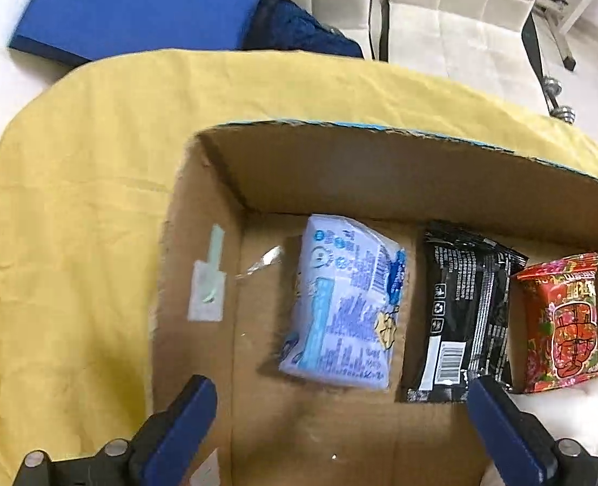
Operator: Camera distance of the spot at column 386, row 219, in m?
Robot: The depth of the spot at column 386, row 219 is 0.221 metres.
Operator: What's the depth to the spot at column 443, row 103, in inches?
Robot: The depth of the spot at column 443, row 103 is 9.7 inches.
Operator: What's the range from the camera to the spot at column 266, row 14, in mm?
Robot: Looking through the camera, the spot at column 266, row 14 is about 558 millimetres away.
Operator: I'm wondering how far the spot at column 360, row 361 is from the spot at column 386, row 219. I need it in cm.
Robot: The Euclidean distance from the spot at column 386, row 219 to the spot at column 360, row 361 measures 9.9 centimetres.
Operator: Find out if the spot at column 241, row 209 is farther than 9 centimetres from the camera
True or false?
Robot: true
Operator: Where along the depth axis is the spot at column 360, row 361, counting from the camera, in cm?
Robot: Along the camera's viewing axis, the spot at column 360, row 361 is 17.2 centimetres out.
